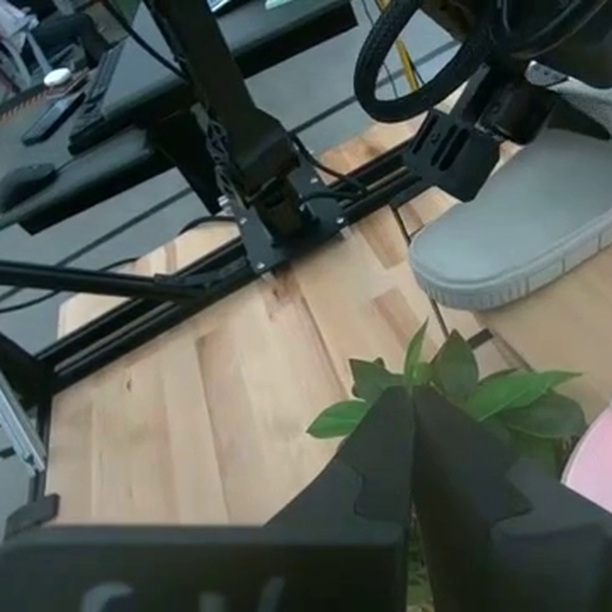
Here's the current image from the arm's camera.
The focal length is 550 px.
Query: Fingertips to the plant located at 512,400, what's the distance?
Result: Approximately 14.3 cm
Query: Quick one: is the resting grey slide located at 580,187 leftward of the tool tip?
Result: Nope
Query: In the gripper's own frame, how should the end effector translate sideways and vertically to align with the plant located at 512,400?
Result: Right by 5.5 cm; down by 6.5 cm
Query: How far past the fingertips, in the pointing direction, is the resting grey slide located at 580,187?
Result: Approximately 22.6 cm
